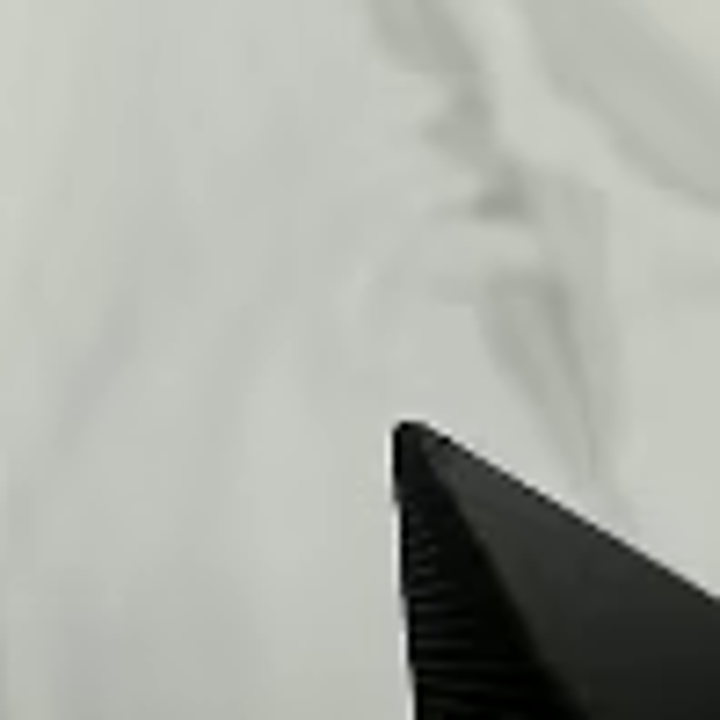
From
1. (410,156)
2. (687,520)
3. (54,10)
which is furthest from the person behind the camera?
(687,520)

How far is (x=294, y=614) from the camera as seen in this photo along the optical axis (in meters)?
0.45

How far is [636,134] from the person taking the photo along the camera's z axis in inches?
18.77

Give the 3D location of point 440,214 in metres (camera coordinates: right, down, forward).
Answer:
(0.020, -0.036, 0.431)

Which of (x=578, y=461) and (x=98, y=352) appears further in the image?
(x=578, y=461)

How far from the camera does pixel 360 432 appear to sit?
440 millimetres

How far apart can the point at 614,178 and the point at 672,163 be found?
0.03 metres

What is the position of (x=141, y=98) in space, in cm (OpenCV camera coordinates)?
(-4.4, -5.3, 35.2)

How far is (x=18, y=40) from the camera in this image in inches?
12.79

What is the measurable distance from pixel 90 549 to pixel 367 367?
0.09 metres

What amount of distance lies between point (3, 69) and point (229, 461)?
4.81 inches

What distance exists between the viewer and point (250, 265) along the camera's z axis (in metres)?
0.39

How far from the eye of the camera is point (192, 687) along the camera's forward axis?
43.2cm

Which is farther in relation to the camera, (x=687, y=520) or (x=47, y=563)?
(x=687, y=520)

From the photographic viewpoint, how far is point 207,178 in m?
0.37

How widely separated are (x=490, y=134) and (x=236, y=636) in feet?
0.46

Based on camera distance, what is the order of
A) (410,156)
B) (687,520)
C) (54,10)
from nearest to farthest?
(54,10) < (410,156) < (687,520)

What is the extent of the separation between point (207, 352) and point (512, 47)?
0.11 metres

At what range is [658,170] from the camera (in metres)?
0.49

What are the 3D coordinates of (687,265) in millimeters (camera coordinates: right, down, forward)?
(94, -28, 518)

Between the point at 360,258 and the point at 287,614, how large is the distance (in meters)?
0.10

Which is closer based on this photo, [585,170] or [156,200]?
[156,200]

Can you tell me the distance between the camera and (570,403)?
502 millimetres
